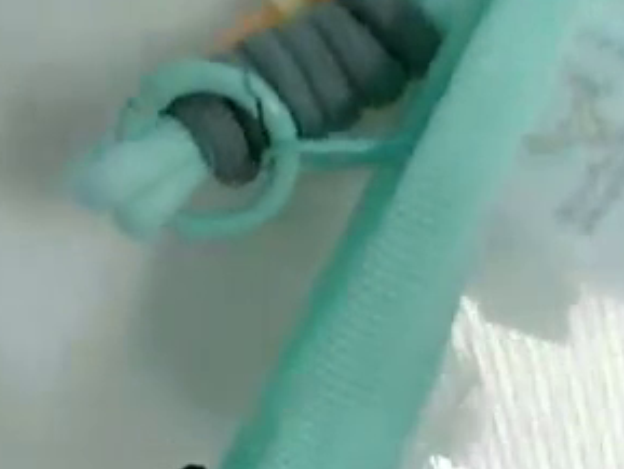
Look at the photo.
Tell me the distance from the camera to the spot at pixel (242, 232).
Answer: 17.1 centimeters.
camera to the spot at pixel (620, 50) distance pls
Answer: Depth: 16.5 centimeters.
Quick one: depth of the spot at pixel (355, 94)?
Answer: I'd say 15.8 centimeters.
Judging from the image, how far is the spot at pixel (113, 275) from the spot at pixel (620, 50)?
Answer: About 9.4 centimeters apart.
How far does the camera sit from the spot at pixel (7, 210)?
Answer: Somewhere near 17.5 centimeters.
